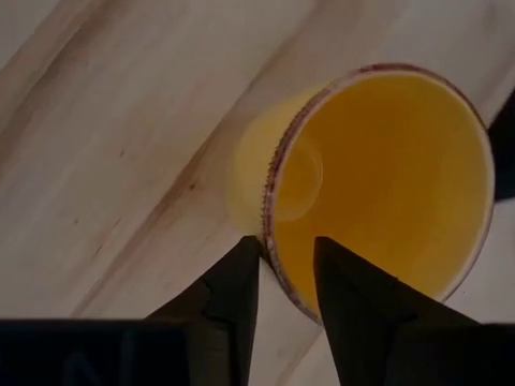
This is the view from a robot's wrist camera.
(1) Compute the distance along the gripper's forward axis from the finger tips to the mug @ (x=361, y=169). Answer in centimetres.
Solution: Looks like 4.9 cm.
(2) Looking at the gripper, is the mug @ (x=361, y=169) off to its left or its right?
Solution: Right, as far as I can tell.
